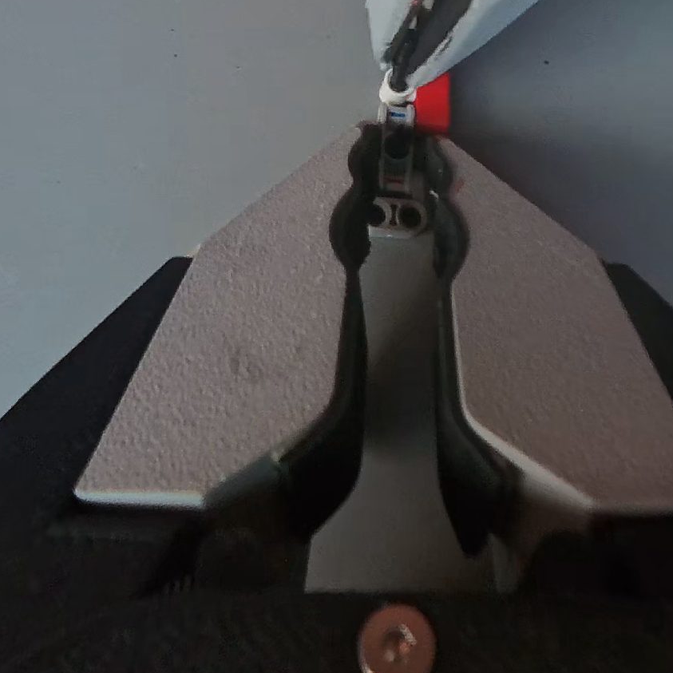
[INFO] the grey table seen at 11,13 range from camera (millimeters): 141
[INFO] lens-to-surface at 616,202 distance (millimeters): 153
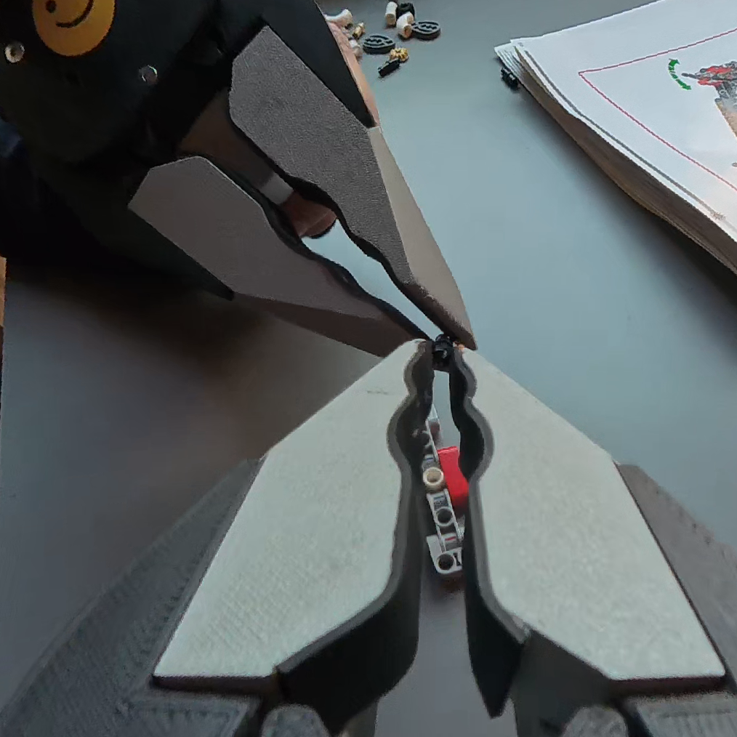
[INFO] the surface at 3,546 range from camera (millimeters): 241
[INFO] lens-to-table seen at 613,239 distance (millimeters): 273
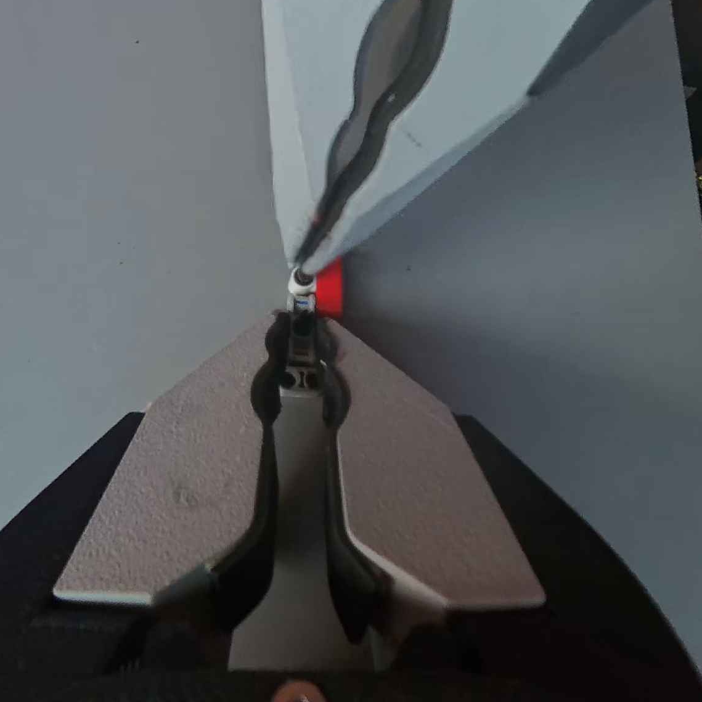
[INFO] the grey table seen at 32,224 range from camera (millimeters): 139
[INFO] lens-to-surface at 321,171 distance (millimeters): 115
